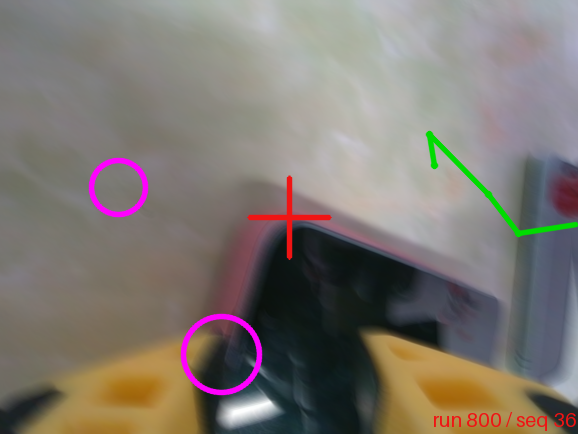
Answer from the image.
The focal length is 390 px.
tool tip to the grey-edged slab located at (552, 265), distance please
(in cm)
22.7

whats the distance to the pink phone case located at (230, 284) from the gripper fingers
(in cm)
2.0

